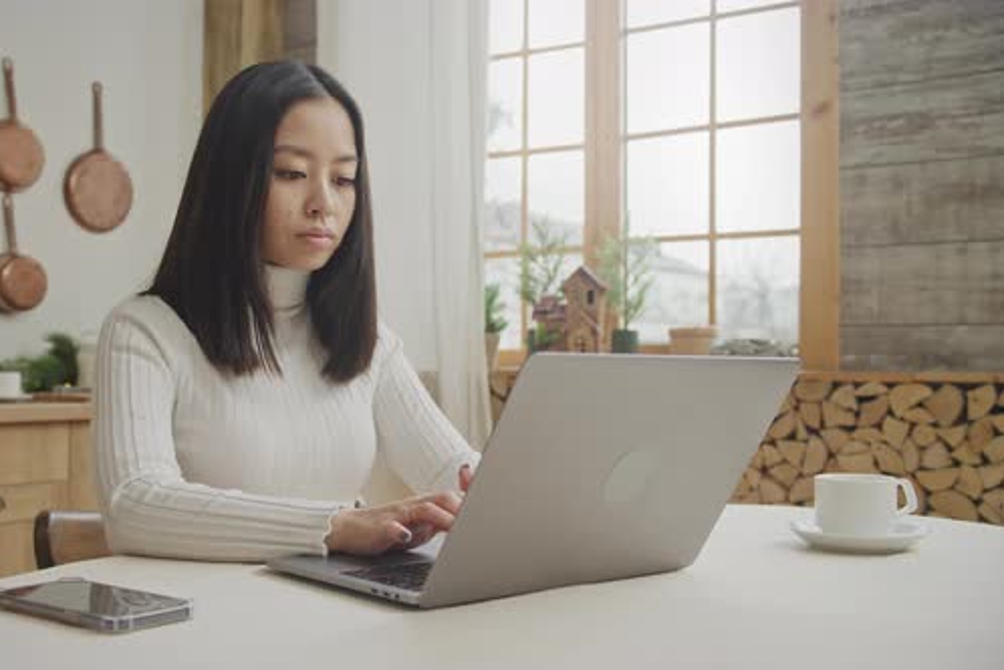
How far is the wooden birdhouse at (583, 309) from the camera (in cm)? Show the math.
Endpoints: (583, 265), (588, 352)
Physical size ≈ 24.4 cm
Size in the image = √((588 − 583)² + (352 − 265)²) = 87 px
Focal length ≈ 1030 px
Depth = focal length × physical size ÷ size in the image = 1030 × 24.4 ÷ 87 = 288.9 cm
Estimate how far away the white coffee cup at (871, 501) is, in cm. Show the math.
Endpoints: (813, 504), (917, 504)
Physical size ≈ 11.5 cm
Size in the image = 917 − 813 = 104 px
Depth = focal length × physical size ÷ size in the image = 1030 × 11.5 ÷ 104 = 113.9 cm
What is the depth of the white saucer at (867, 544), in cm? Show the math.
Endpoints: (794, 532), (926, 533)
Physical size ≈ 14.4 cm
Size in the image = √((926 − 794)² + (533 − 532)²) = 132 px
Depth = focal length × physical size ÷ size in the image = 1030 × 14.4 ÷ 132 = 112.4 cm
